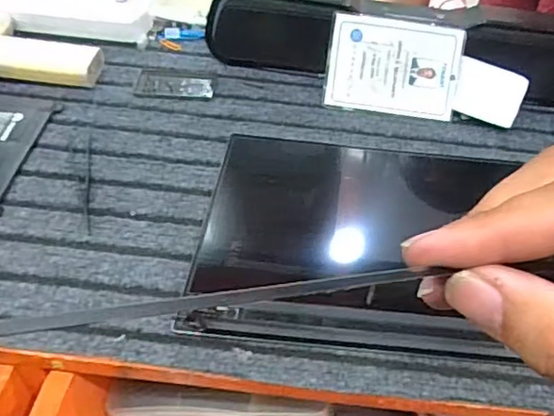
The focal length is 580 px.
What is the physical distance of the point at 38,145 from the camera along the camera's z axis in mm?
553

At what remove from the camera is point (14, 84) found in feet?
2.046

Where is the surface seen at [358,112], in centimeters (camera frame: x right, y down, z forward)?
(8.6, -10.0, 59.2)

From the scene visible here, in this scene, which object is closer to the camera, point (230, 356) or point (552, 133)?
point (230, 356)

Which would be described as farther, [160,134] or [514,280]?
[160,134]

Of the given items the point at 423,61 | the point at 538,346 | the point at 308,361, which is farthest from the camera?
the point at 423,61

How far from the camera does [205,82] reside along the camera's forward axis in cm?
62.5

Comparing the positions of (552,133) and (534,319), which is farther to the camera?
(552,133)

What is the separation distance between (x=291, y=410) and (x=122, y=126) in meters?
0.307

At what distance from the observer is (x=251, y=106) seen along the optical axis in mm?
597

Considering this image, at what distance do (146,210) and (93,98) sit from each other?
171 millimetres

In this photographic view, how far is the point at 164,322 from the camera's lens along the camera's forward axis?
427 mm

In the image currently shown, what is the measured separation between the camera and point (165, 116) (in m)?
0.586

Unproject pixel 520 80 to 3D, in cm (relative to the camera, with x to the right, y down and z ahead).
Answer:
(24.4, -12.8, 54.9)

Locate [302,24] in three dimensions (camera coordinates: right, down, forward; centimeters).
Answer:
(2.9, -19.9, 61.7)

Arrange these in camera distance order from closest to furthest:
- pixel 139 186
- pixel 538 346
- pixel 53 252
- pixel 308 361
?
pixel 538 346
pixel 308 361
pixel 53 252
pixel 139 186

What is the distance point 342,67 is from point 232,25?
0.423ft

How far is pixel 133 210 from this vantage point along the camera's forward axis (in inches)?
19.75

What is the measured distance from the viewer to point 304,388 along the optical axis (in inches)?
15.32

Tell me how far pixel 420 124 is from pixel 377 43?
0.094m

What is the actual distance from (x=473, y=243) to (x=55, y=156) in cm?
47.7

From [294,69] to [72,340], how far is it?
37.0cm

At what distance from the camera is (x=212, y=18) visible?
616 millimetres
